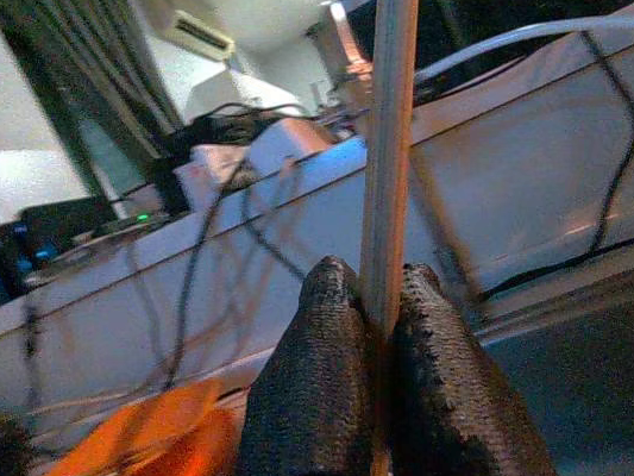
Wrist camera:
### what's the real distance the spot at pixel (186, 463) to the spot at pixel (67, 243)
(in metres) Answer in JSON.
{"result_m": 0.402}

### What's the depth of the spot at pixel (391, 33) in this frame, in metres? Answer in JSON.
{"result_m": 0.079}

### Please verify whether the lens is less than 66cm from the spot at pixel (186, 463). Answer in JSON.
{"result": true}

